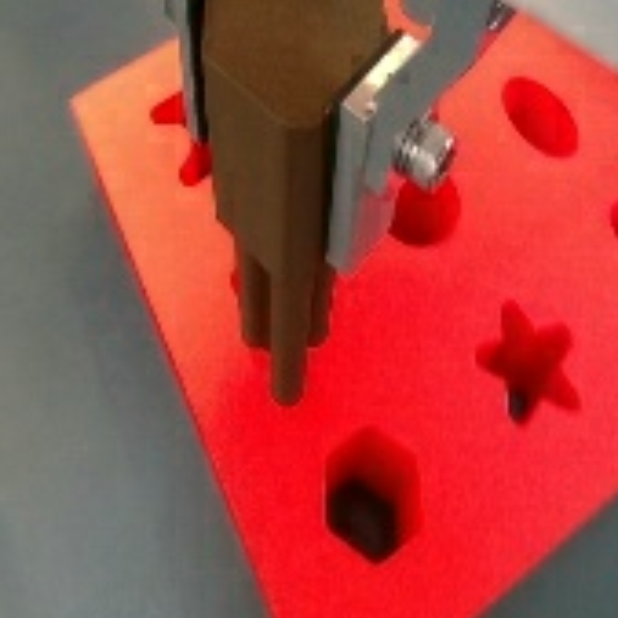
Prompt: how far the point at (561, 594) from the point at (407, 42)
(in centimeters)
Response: 19.4

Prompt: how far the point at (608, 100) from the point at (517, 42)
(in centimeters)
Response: 4.5

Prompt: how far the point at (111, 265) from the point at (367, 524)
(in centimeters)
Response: 15.8

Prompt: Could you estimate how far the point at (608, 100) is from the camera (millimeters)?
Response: 269

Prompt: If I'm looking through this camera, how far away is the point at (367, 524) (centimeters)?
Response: 24.6

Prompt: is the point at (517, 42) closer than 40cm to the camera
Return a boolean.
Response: True

